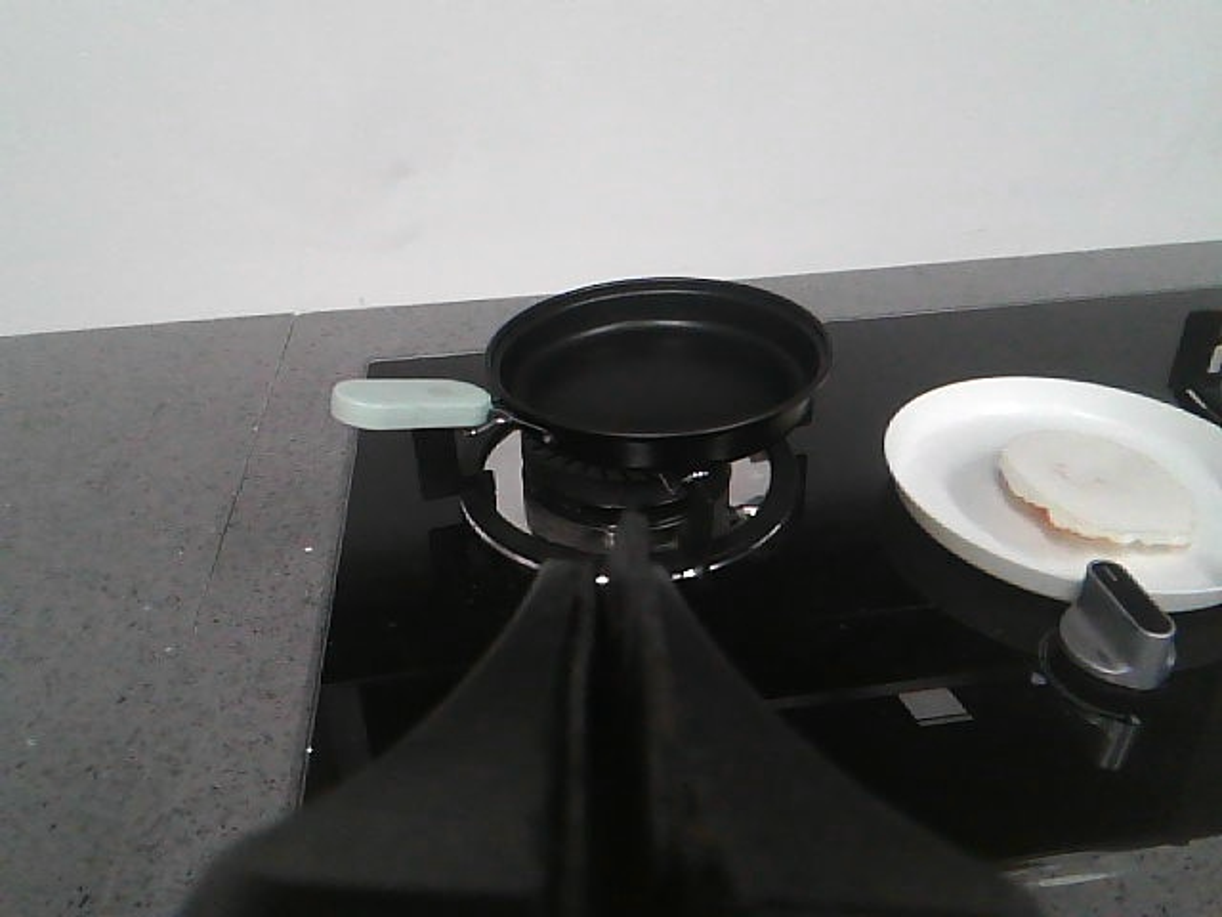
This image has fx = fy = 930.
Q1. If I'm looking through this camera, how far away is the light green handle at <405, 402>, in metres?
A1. 0.364 m

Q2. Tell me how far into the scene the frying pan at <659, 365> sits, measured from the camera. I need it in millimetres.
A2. 501 mm

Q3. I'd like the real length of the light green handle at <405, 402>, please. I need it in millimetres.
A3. 64 mm

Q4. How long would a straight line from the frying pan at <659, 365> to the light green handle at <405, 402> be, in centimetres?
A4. 17.4 cm

